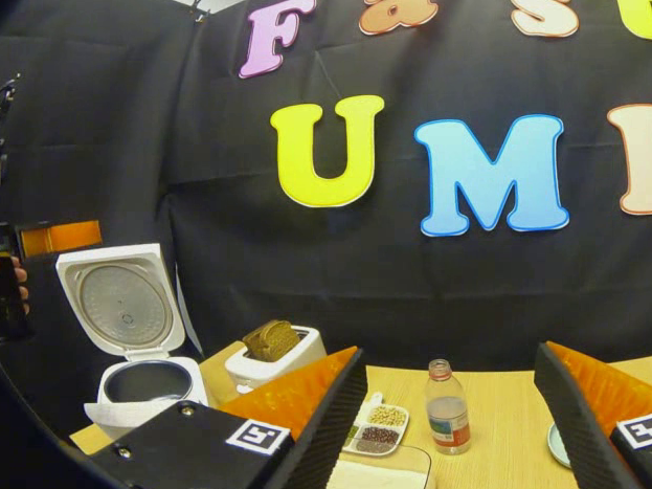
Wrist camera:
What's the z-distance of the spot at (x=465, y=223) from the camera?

Approx. 71.7 cm.

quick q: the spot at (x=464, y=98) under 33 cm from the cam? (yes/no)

No.

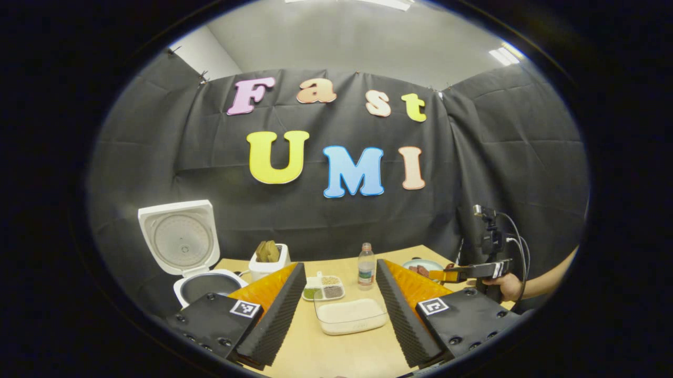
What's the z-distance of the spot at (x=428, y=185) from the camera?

Approx. 106.0 cm.

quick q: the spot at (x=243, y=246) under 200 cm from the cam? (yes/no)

Yes.

